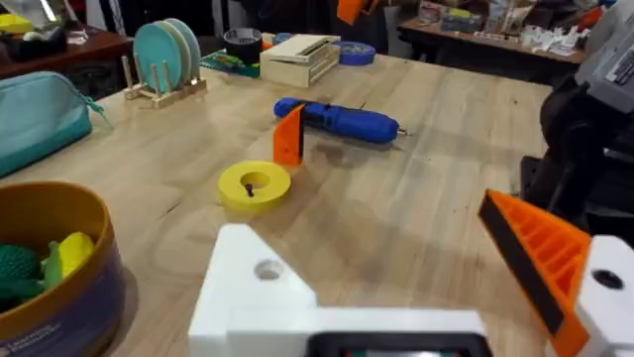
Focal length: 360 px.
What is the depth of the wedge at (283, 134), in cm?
48.8
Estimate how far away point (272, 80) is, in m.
0.763
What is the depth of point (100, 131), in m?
0.558
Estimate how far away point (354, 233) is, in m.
0.402
